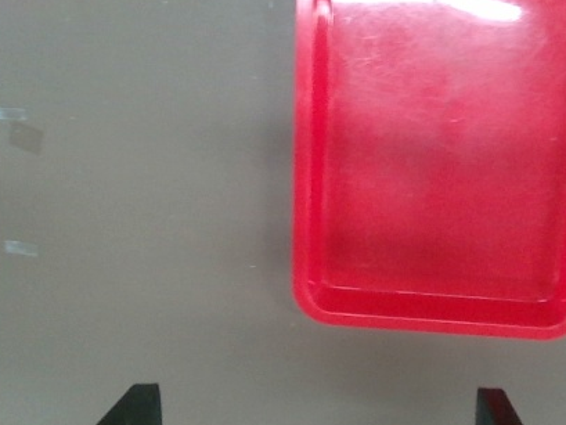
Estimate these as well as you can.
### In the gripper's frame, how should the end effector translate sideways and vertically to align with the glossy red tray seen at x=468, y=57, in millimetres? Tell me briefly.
Move 105 millimetres right and 148 millimetres up.

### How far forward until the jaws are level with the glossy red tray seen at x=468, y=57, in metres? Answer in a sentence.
In the gripper's forward direction, the gap from the tips to the glossy red tray seen at x=468, y=57 measures 0.301 metres.

